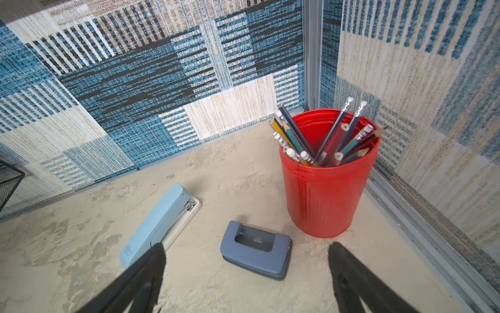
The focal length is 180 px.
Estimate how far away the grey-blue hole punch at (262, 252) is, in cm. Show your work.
Actual span ≈ 10.9 cm
Edge pixels: (221, 241), (289, 259)
Span in pixels = √((289 - 221)² + (259 - 241)²) = 70 px
Depth = focal length · actual span / span in pixels = 180 · 10.9 / 70 = 28.0 cm
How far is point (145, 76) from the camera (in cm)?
41.2
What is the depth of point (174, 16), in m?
0.362
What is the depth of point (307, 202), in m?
0.228
